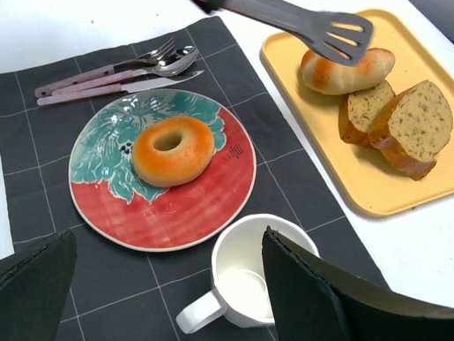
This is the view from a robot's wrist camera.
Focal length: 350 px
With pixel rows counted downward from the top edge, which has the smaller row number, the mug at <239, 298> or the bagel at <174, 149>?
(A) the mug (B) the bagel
B
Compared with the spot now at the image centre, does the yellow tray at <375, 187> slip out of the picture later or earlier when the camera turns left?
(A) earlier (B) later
A
